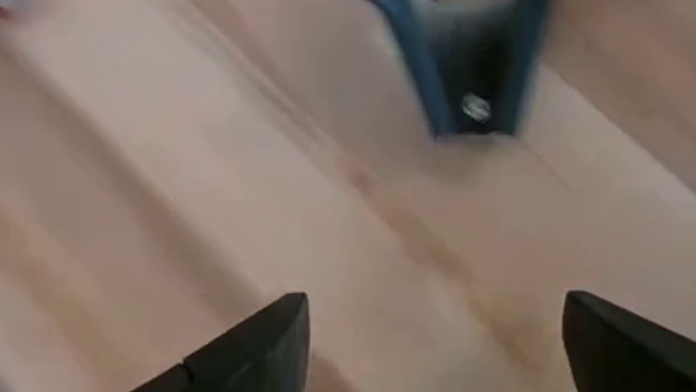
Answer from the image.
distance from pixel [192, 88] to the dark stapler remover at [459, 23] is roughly 0.08 meters
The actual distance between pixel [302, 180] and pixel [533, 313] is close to 0.07 meters.
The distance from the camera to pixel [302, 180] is 0.14 meters.
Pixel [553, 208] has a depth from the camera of 0.12 meters.
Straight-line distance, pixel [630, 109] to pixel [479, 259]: 0.05 meters.
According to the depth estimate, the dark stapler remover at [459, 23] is 0.10 meters from the camera.
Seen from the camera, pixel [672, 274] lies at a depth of 0.11 meters.
